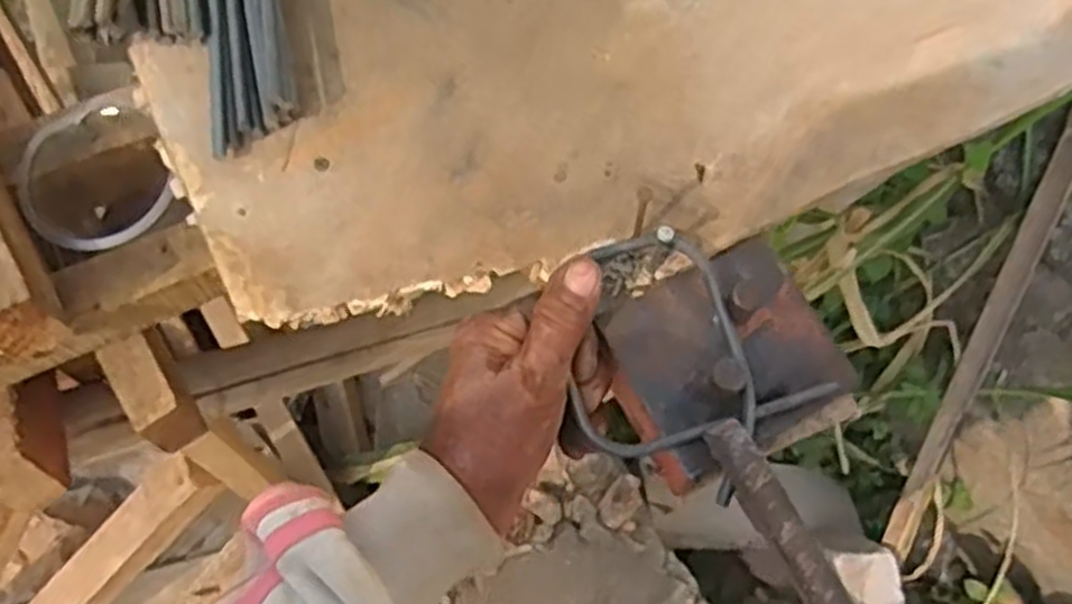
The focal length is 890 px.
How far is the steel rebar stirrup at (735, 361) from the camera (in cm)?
41.7
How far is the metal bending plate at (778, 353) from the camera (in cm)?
41.9
